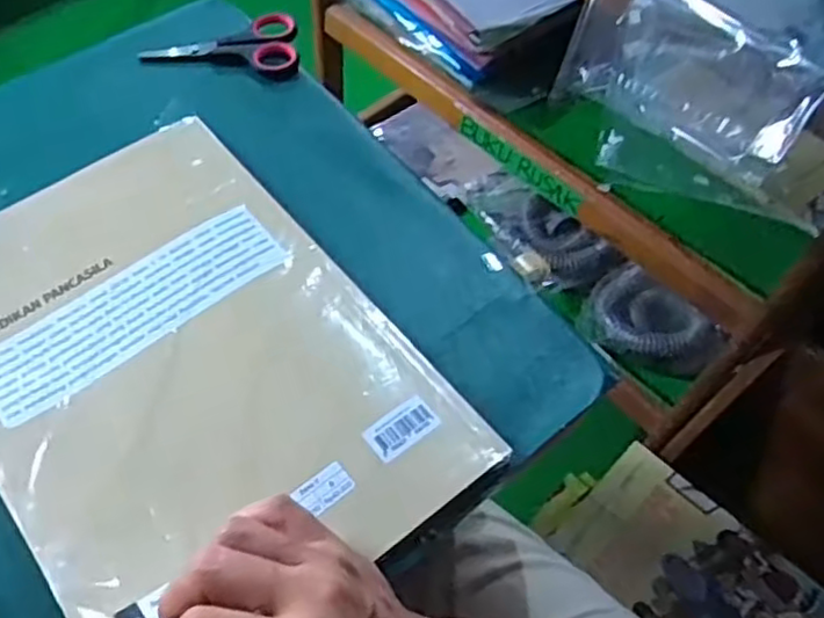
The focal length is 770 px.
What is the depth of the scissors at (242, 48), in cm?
54.3
